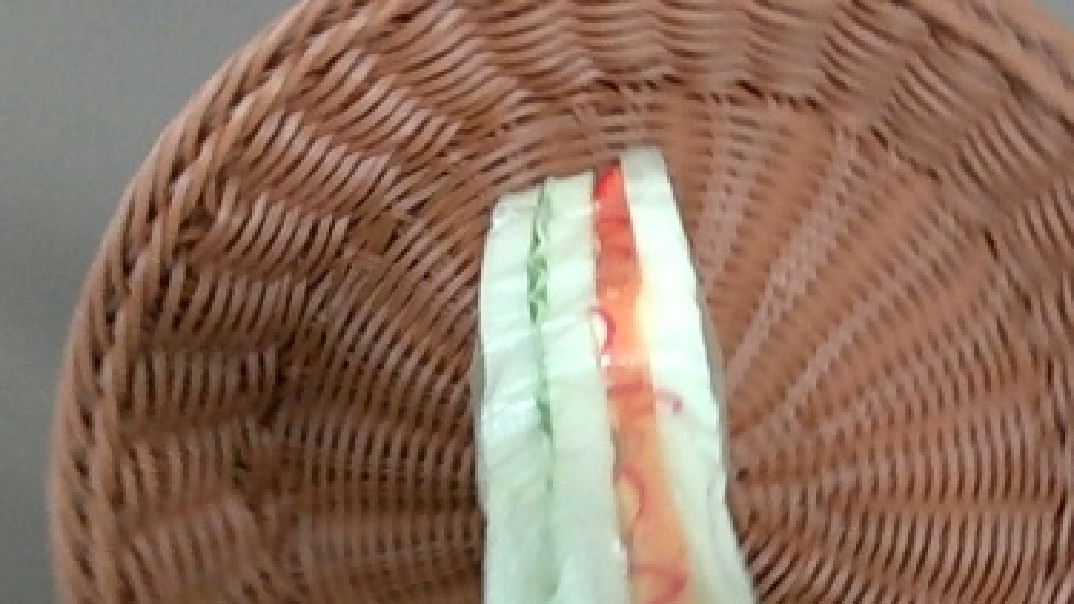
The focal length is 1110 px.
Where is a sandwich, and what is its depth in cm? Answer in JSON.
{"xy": [614, 476], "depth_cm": 21.4}
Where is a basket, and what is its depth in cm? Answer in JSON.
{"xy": [296, 230], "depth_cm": 28.5}
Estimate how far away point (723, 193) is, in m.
0.298
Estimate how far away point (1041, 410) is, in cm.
30.7
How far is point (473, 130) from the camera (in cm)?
29.4
